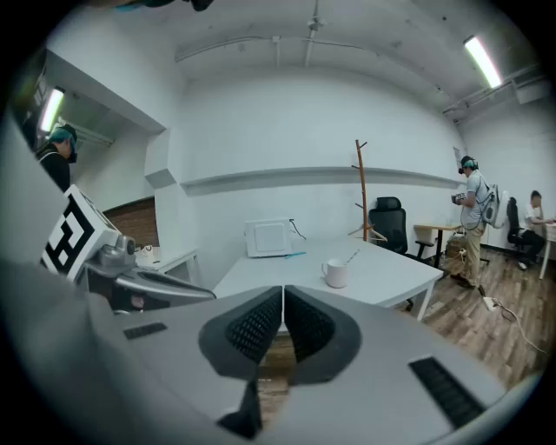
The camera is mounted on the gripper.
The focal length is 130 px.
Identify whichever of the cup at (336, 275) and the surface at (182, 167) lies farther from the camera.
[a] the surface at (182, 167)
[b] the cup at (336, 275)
a
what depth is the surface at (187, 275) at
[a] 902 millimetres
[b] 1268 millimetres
b
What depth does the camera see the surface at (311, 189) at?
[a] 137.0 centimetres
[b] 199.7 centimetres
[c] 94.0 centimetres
a
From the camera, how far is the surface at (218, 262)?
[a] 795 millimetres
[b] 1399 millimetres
b
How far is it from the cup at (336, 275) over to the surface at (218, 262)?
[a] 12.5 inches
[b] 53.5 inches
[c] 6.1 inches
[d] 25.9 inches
b
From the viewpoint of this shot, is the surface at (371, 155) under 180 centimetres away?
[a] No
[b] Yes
b
